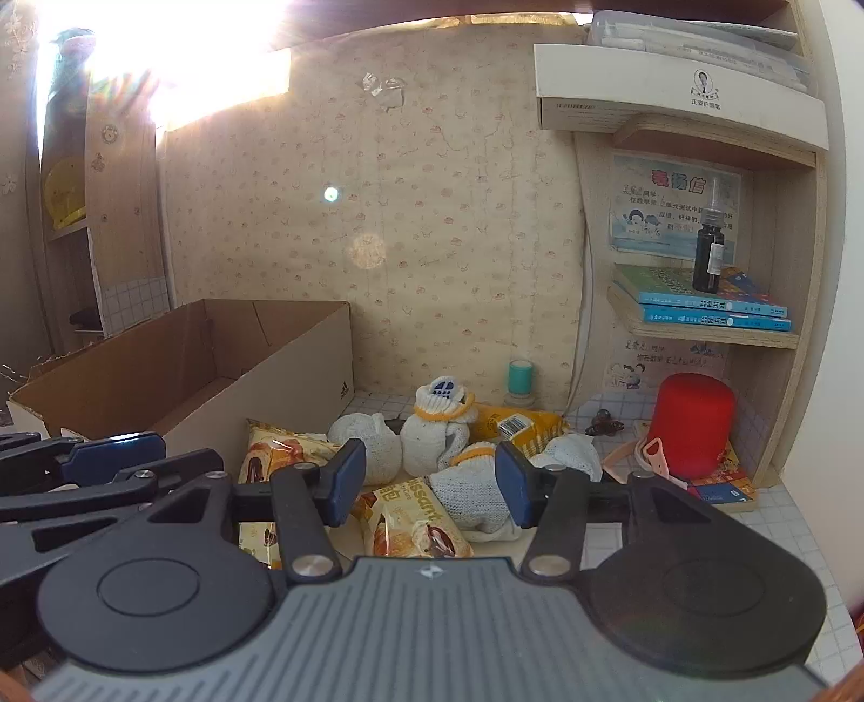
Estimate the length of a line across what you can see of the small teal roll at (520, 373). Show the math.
Physical size ≈ 3.7 cm
Endpoints: (519, 394), (521, 360)
Size in the image = √((521 − 519)² + (394 − 360)²) = 34 px
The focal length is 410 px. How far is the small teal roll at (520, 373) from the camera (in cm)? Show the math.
Depth = focal length × physical size / size in the image = 410 × 3.7 / 34 = 44.6 cm
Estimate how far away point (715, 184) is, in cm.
23.9
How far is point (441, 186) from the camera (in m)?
0.391
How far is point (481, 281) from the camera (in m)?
0.417
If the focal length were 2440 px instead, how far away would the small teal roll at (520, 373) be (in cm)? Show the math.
Depth = focal length × physical size / size in the image = 2440 × 3.7 / 34 = 265.5 cm
